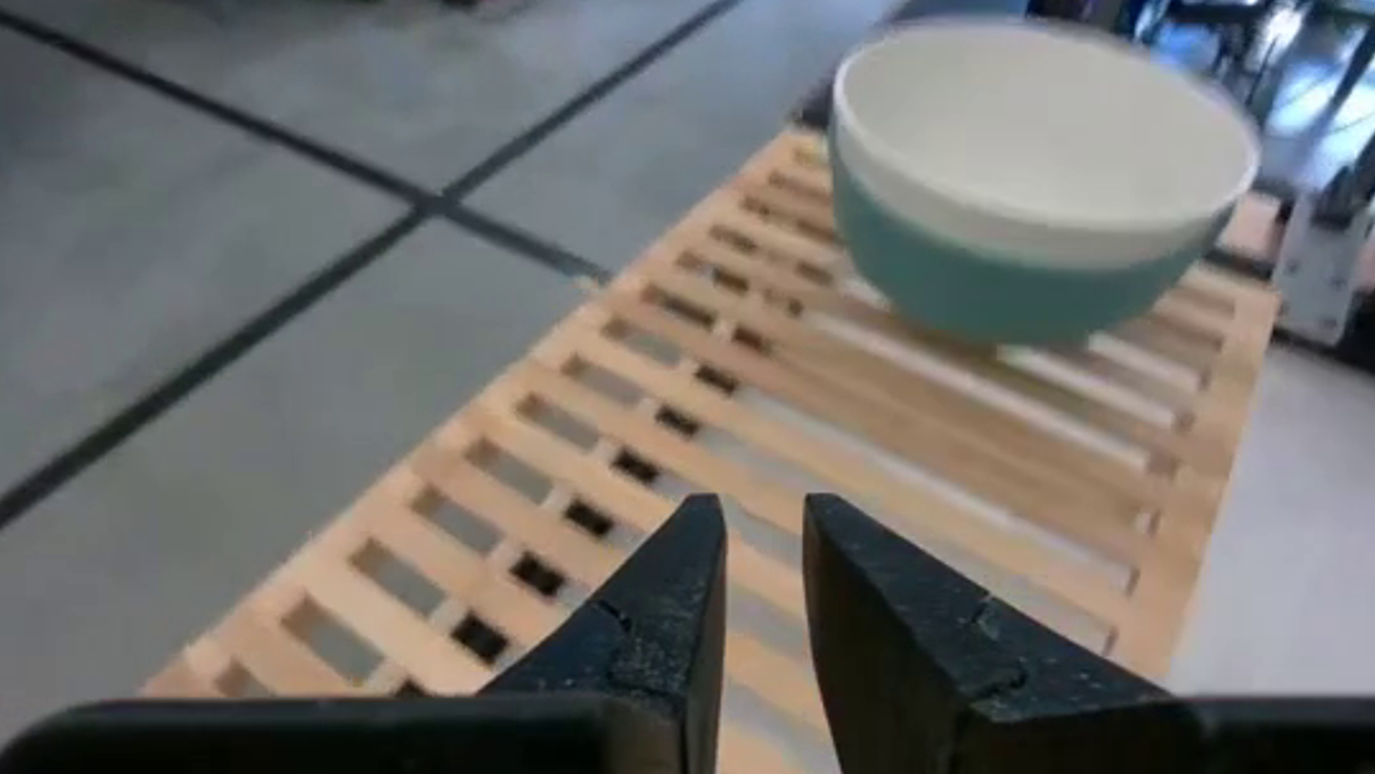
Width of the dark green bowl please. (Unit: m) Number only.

0.133

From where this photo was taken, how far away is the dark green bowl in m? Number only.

0.271

